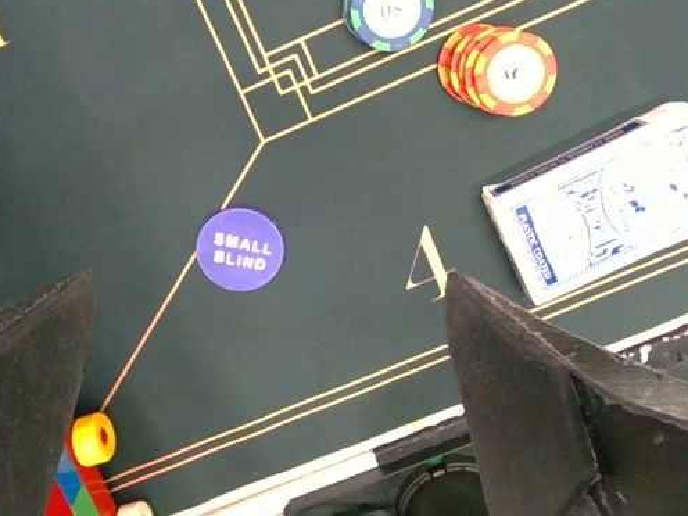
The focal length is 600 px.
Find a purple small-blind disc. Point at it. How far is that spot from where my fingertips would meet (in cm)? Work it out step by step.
Where the fingertips would meet: pixel (268, 286), depth ≈ 14.8 cm
Purple small-blind disc: pixel (240, 239), depth ≈ 32.3 cm
Forward = object depth - fingertip depth = 32.3 - 14.8 = 17.5 cm
Right of the fingertips ≈ -2.4 cm
Down from the fingertips ≈ 0.3 cm
Distance = sqrt(forward^2 + right^2 + down^2) = sqrt(17.5^2 + (-2.4)^2 + 0.3^2) = 17.7 cm
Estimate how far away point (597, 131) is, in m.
0.314
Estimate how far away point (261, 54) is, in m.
0.302
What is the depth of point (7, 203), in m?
0.319
